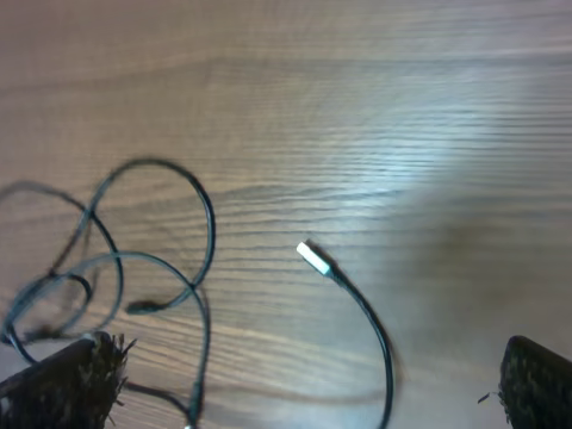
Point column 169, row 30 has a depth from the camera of 31.9 centimeters.
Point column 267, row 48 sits 28.7 centimeters from the camera.
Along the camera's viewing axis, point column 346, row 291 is 28.1 centimeters out.
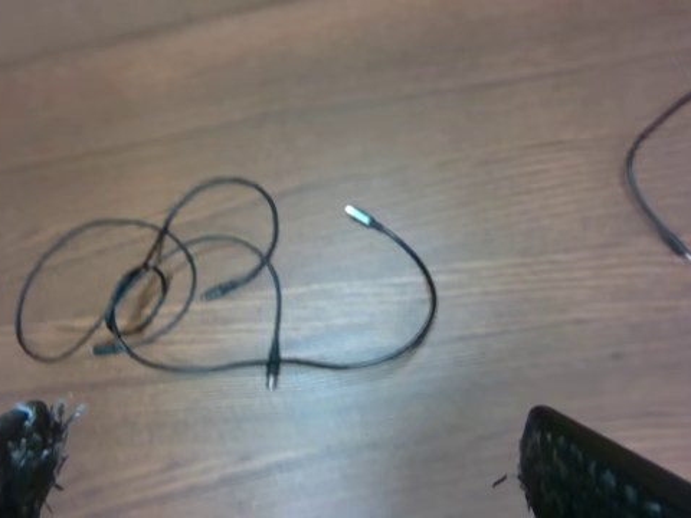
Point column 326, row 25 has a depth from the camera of 58.3 centimeters.
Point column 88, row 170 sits 55.1 centimeters from the camera.
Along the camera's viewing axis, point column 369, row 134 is 54.2 centimeters out.
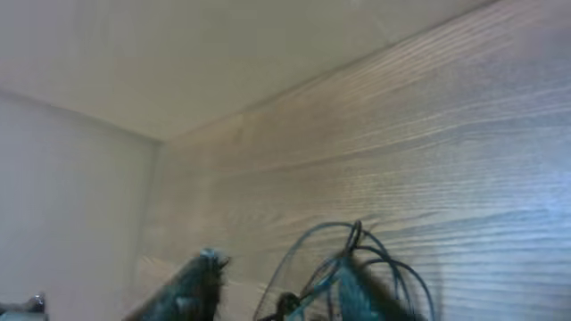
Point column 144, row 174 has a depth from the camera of 101.1 centimeters.
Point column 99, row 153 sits 92.2 centimeters from the camera.
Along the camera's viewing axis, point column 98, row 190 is 90.6 centimeters out.
